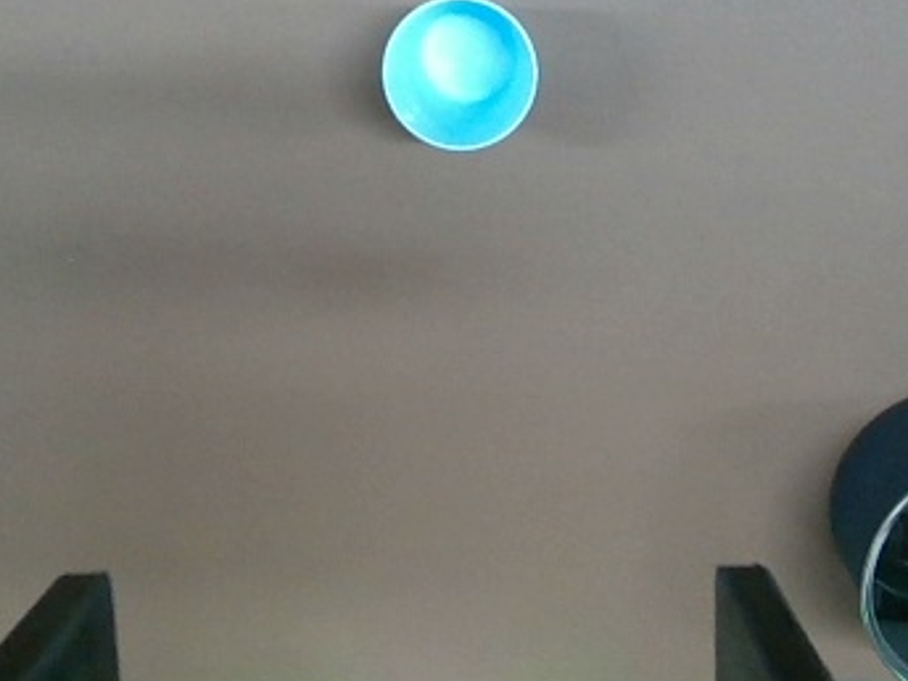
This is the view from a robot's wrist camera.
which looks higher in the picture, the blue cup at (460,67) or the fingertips the blue cup at (460,67)
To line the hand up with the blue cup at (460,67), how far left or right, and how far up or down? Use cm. right by 0 cm, up by 9 cm
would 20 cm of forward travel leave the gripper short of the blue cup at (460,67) yes
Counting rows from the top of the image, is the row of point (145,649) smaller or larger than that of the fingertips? larger
